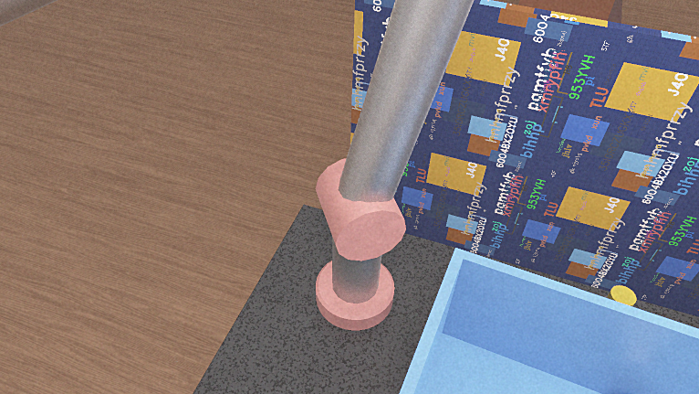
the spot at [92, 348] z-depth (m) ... 1.66
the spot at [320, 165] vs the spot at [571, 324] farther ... spot at [320, 165]
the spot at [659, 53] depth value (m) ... 0.82
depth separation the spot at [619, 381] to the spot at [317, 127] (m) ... 1.78
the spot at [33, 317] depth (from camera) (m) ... 1.73
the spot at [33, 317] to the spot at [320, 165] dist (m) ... 1.17
